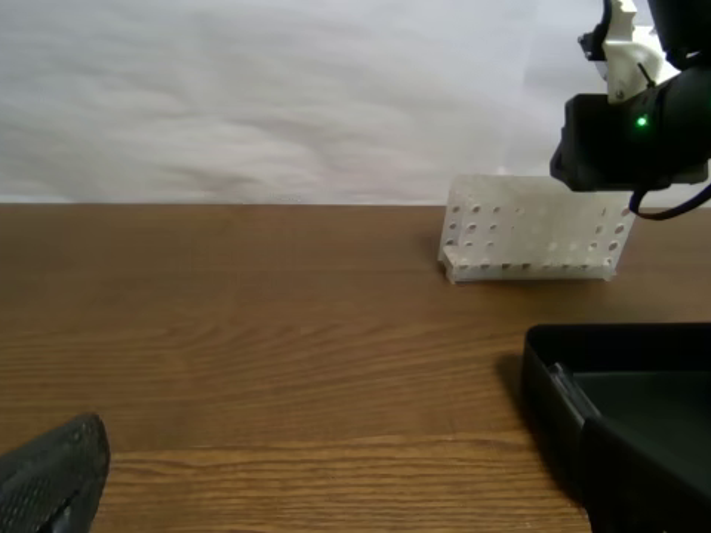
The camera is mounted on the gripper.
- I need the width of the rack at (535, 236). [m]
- ~0.104 m
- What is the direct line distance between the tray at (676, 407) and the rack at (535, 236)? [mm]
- ~191 mm
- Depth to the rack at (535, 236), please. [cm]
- ~47.1 cm
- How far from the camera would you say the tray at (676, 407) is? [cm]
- ~34.3 cm
